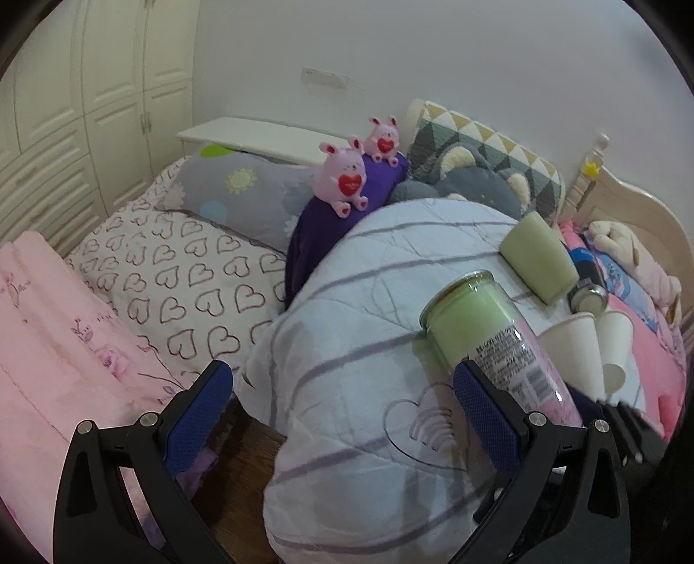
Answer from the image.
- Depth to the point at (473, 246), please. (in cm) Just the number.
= 30.6
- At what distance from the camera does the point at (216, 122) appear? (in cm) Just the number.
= 117.8
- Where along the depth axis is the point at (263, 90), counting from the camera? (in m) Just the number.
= 1.119
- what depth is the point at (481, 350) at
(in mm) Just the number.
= 141
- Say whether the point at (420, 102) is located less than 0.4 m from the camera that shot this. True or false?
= False
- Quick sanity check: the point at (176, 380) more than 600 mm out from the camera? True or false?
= False
